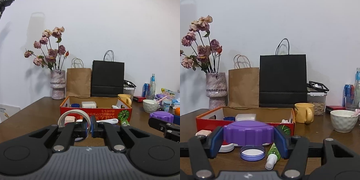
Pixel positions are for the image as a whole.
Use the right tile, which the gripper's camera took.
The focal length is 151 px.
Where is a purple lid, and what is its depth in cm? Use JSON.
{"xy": [248, 133], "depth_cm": 11.9}
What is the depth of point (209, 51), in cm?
79.3
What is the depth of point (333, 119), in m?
0.495
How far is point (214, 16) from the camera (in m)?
0.954
